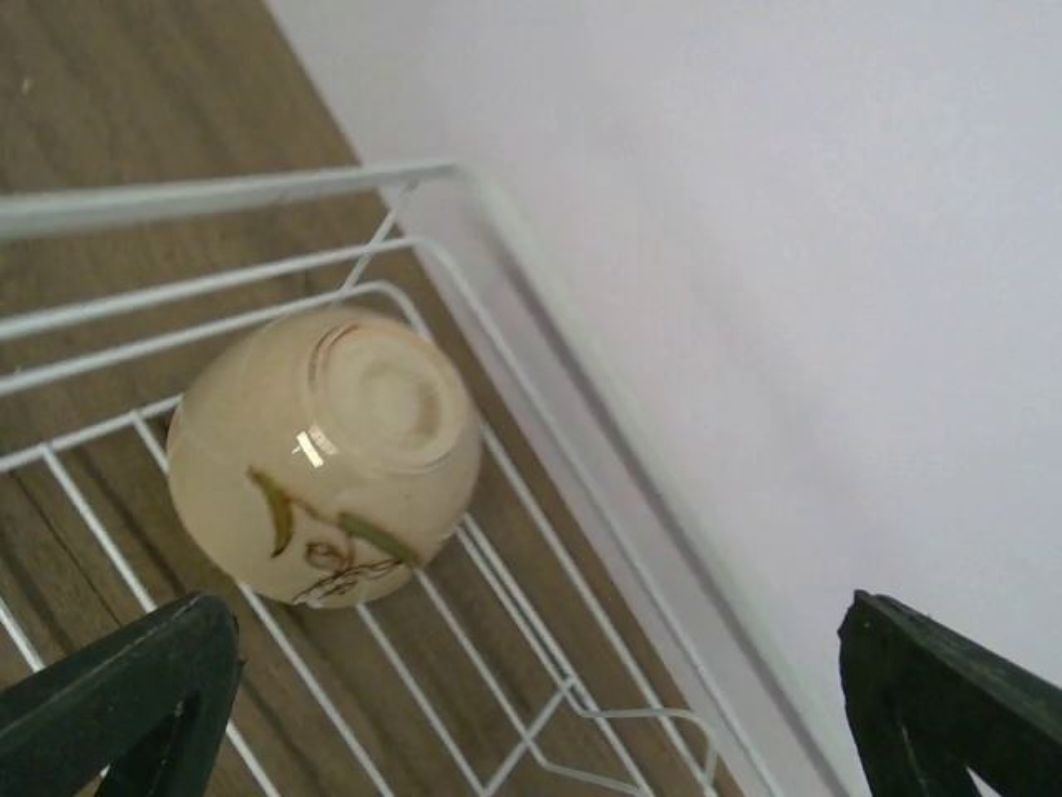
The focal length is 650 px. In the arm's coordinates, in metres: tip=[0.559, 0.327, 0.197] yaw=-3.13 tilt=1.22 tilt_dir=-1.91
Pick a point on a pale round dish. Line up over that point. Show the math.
Pale round dish: at (322, 444)
Going straight down, the gripper lands at: (152, 754)
Error right in the image ≈ 0.001 m
Error up in the image ≈ 0.079 m
Image right, in the arm's axes = (cos(yaw), sin(yaw)) = (cos(-3.13), sin(-3.13)) = (-1.000, -0.012)
Image up, in the arm's axes = (-sin(yaw), cos(yaw)) = (0.012, -1.000)
Move = error right × image right + error up × image up = 0.001 × (-1.000, -0.012) + 0.079 × (0.012, -1.000) = (0.000, -0.079) m
Target = tip + move = (0.559, 0.327) + (0.000, -0.079) = (0.559, 0.248) m
Distance to move = √(0.000² + (-0.079)²) = 0.079 m
Lined up before the move (within 0.02 m)? 0.079 ≥ 0.02, so no
